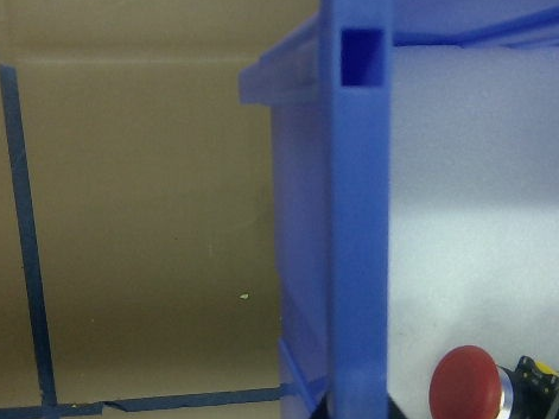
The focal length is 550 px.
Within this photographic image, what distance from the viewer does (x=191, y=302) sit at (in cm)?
38.0

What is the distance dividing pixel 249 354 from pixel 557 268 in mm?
224

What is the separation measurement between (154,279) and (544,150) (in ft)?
0.84

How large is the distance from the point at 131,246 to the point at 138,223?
0.02 m

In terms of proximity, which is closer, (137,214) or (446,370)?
(446,370)

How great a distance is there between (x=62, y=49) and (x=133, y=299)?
0.543ft

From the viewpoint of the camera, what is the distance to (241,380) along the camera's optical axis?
392 mm

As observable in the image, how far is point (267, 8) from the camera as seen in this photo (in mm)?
351

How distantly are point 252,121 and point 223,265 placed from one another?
99mm

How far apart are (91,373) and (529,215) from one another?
0.30m

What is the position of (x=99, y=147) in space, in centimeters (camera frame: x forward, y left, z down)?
(35.9, 11.5, -3.9)

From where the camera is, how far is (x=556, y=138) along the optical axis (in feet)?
0.74

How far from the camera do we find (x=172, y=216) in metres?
0.37

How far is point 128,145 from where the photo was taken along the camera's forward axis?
0.36m

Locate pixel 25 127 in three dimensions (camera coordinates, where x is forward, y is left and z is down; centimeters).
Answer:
(35.5, 15.8, -5.1)

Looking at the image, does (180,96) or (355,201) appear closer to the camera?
(355,201)

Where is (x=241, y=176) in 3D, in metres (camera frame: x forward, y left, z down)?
(0.368, 0.025, -0.022)

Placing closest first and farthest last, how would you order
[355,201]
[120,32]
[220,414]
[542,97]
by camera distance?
1. [355,201]
2. [542,97]
3. [120,32]
4. [220,414]

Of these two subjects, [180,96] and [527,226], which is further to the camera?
[180,96]

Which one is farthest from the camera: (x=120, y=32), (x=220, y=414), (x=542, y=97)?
(x=220, y=414)

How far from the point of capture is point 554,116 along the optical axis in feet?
0.73

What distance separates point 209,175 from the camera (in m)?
0.37

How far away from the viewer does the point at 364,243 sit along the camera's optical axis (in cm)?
10.4
